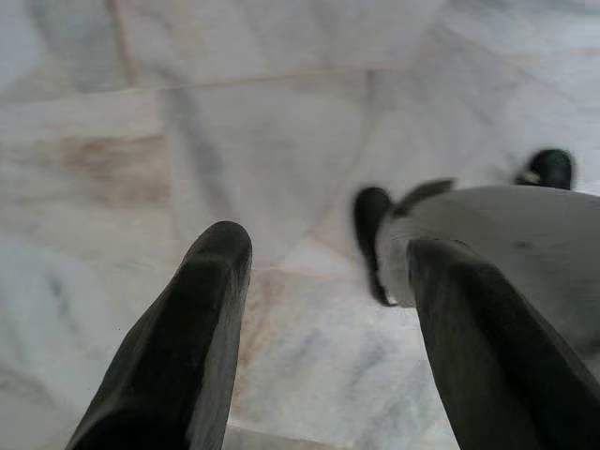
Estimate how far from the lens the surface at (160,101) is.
63.2 centimetres
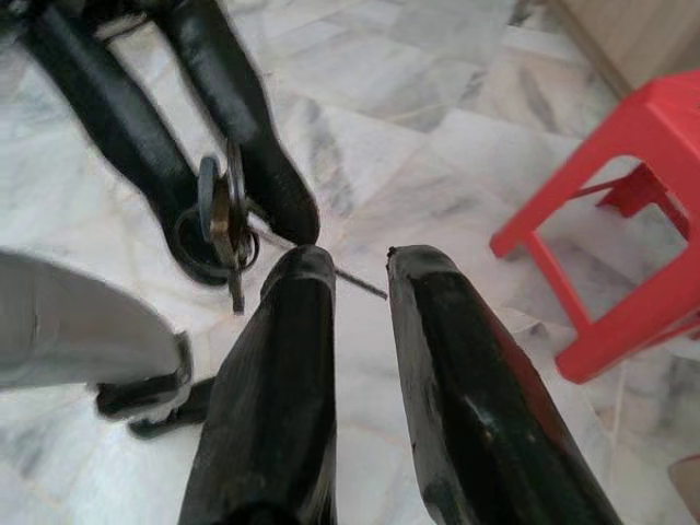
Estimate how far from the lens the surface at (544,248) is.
81.2 centimetres
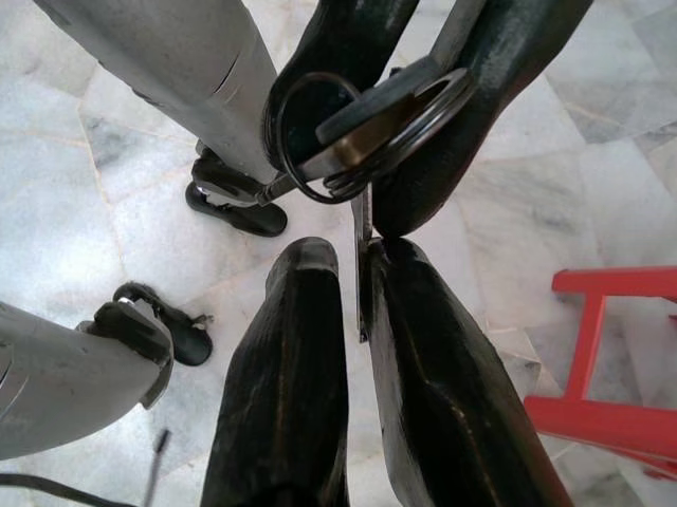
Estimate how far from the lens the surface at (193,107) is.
25.2 centimetres
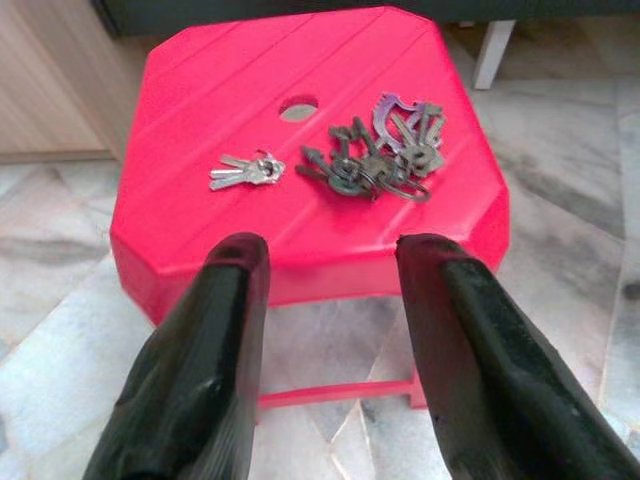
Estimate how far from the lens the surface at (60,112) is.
71.9 centimetres
